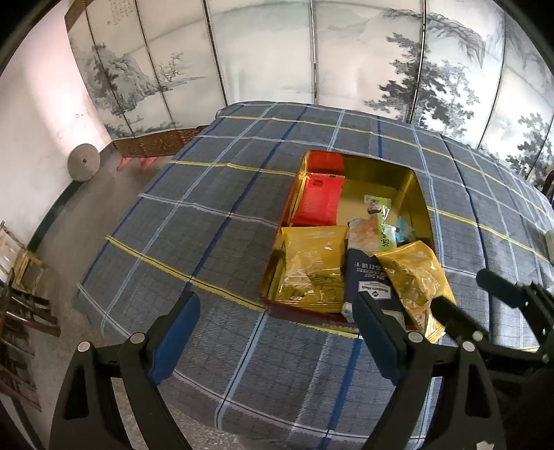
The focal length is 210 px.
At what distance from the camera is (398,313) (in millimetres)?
145

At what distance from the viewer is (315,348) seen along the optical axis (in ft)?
0.627

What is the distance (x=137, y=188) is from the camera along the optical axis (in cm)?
148.3

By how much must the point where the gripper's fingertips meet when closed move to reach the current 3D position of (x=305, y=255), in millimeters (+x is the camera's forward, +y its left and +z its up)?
(69, -28, 16)

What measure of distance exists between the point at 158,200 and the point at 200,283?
0.664 feet

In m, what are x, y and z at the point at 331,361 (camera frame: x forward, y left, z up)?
(0.181, -0.055, -0.126)

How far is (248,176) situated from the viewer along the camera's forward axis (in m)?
0.356

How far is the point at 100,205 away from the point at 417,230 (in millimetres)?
2172

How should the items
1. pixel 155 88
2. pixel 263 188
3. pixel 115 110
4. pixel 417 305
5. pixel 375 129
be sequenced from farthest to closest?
pixel 115 110
pixel 155 88
pixel 375 129
pixel 263 188
pixel 417 305

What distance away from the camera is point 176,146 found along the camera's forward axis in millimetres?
1434

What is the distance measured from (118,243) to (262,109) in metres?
0.511

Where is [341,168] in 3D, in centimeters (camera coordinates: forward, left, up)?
(31.4, -10.3, 10.5)

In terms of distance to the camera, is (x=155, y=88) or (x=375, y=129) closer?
(x=375, y=129)

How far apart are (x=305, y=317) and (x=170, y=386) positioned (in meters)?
0.168

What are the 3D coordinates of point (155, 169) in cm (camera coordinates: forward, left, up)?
(159.1, 105.3, 57.7)

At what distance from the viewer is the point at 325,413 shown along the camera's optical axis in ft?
0.478

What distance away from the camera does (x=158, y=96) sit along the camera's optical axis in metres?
1.055

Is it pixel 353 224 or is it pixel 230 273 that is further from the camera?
pixel 230 273

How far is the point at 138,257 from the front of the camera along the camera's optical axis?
0.903ft

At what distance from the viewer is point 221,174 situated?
36.6cm

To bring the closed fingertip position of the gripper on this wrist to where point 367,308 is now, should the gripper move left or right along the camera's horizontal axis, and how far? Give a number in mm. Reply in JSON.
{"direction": "right", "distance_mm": 43}

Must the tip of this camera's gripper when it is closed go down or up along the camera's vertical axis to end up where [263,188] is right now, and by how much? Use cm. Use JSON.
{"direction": "up", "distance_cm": 11.0}

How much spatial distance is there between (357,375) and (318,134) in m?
0.447

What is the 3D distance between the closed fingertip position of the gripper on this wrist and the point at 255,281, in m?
0.115

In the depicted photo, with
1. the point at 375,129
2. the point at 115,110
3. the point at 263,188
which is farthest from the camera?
the point at 115,110

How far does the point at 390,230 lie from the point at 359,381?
163 mm

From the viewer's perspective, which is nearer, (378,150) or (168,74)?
(378,150)
